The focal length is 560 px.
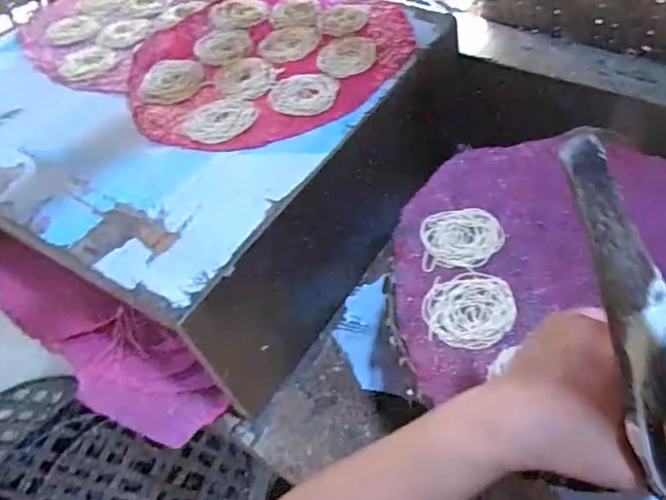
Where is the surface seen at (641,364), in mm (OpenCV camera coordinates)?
(137, 51, 236)

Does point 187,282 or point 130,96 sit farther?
point 130,96

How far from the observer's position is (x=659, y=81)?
77.4 centimetres

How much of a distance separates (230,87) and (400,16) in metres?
0.245

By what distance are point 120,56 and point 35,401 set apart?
865mm

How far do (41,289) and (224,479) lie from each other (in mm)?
718

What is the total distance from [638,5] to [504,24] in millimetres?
243

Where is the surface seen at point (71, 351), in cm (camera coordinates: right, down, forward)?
(-33.0, 12.5, 81.0)

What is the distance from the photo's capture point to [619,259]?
0.748 feet

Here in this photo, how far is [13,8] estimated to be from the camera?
42.06 inches

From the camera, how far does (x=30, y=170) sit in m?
0.652

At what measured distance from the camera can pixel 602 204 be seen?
22.2 cm

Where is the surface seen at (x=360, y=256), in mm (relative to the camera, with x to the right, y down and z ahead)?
(41, 6, 758)

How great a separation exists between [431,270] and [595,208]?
305mm

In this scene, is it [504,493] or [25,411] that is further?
[25,411]

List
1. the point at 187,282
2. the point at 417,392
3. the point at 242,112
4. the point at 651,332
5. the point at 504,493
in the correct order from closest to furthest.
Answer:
the point at 651,332, the point at 417,392, the point at 187,282, the point at 504,493, the point at 242,112

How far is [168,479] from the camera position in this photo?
4.481ft

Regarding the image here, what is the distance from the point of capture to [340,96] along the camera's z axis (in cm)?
65.1

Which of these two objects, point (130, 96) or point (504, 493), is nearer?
point (504, 493)

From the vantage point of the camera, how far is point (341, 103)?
2.119ft

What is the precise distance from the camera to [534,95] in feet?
2.542

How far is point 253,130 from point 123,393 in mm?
370

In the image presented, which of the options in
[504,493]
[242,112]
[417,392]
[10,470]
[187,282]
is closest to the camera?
[417,392]
